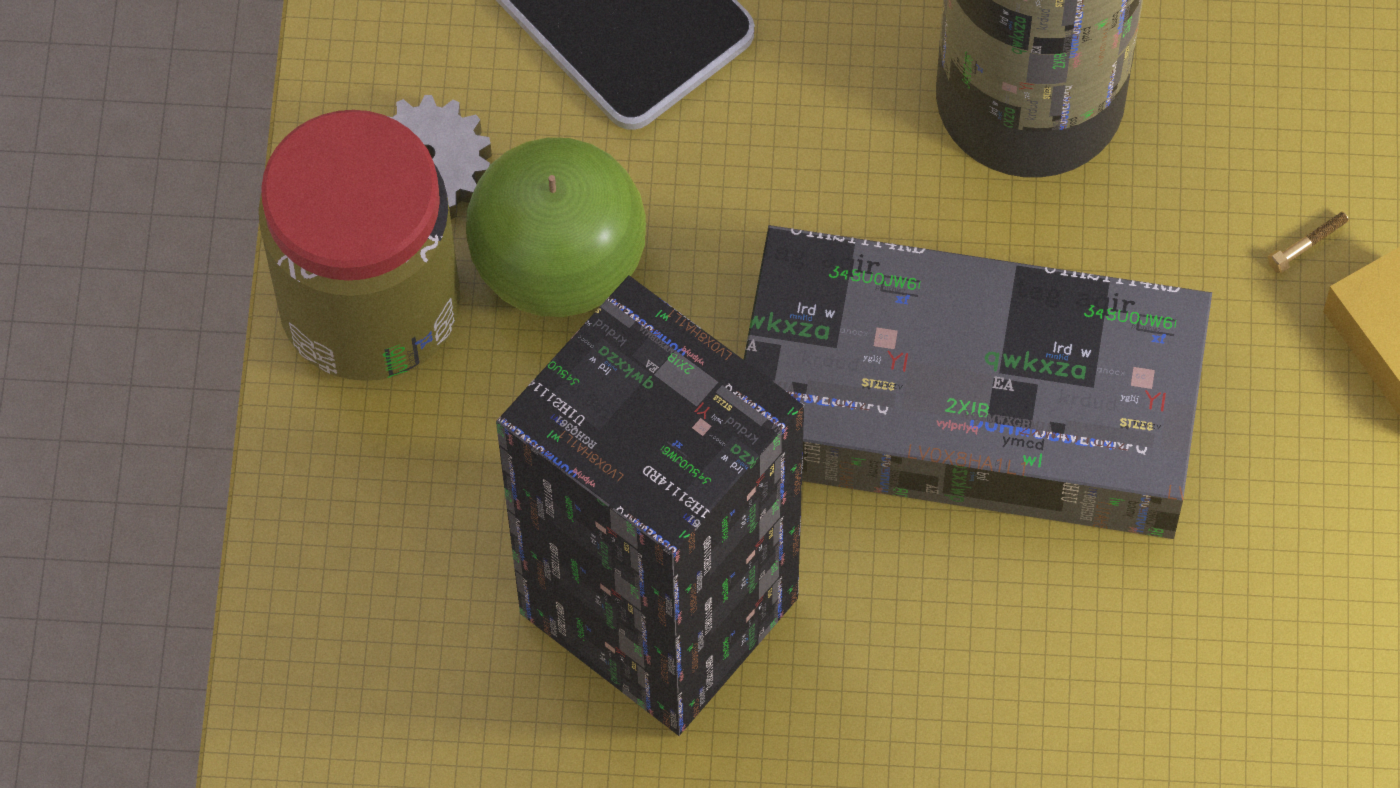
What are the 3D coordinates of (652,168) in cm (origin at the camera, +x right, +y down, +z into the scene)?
(-1.9, -9.0, 178.3)

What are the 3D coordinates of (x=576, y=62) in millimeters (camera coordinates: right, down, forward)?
(-49, -132, 1794)

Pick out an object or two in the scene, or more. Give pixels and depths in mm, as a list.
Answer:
- bolt (1305, 243): 1761 mm

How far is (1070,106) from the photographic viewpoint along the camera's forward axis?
5.669ft

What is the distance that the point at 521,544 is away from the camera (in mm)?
1633

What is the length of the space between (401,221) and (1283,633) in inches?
14.49

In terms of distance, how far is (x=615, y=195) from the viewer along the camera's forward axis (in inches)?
67.53

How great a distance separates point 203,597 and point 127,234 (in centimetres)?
22.4

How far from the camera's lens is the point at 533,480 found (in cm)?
156.2

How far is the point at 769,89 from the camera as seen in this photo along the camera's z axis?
1.797 metres

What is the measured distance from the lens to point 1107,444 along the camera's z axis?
1690 millimetres

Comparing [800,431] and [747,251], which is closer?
[800,431]

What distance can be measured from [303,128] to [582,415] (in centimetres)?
20.4

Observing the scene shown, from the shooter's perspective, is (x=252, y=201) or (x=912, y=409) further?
(x=252, y=201)

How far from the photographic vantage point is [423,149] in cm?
167.2

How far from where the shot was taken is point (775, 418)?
1.537m

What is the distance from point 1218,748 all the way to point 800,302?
23.1 cm

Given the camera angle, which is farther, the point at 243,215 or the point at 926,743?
the point at 243,215
